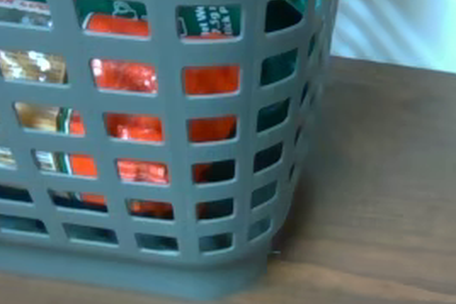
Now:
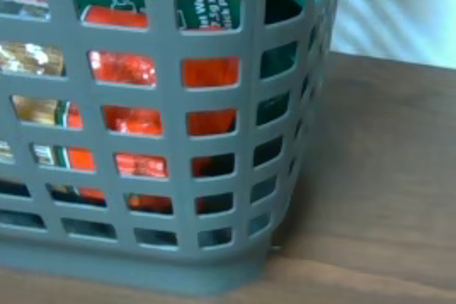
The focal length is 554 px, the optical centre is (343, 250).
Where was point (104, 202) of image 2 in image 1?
[105, 208]
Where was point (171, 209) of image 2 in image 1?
[171, 215]
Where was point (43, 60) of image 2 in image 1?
[45, 67]
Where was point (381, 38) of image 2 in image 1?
[381, 41]
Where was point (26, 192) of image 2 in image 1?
[28, 198]
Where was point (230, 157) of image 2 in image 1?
[231, 163]
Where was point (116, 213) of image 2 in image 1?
[117, 218]
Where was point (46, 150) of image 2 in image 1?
[48, 156]
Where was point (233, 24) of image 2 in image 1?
[234, 32]
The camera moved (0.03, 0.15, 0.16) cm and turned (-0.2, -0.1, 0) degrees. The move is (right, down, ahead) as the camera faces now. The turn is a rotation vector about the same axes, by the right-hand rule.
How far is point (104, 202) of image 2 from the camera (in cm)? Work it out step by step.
Match in image 1: (105, 208)
Lens distortion: small
With the camera's turn undone = (105, 208) rotated by (0.2, 0.1, 0) degrees = (106, 206)
Parallax in y = 206 - 202 = 4 px, too small to triangulate
Depth ≈ 27.0 cm
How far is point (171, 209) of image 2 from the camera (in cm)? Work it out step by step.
Match in image 1: (171, 215)
Lens distortion: small
With the camera's turn undone = (171, 215) rotated by (0.2, 0.1, 0) degrees = (172, 213)
Parallax in y = 213 - 209 = 4 px, too small to triangulate
Depth ≈ 27.2 cm
